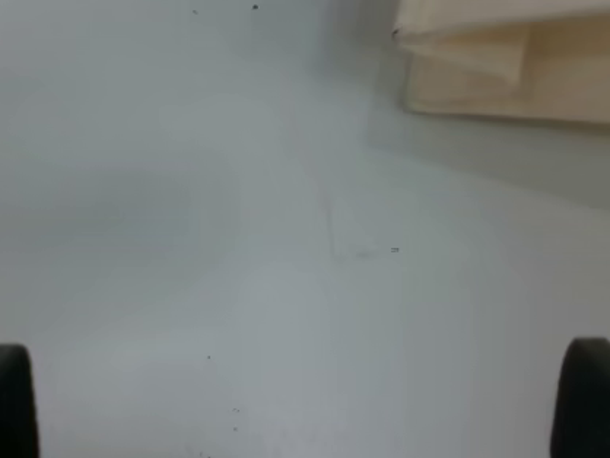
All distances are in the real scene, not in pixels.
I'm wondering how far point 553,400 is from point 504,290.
about 5.0 cm

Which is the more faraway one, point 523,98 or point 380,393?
point 523,98

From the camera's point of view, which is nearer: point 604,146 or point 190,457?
point 190,457

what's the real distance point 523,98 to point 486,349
about 12.3 cm

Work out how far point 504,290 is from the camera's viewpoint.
about 39.1 cm

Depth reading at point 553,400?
about 36.7 cm

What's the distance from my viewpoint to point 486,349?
about 37.7 cm

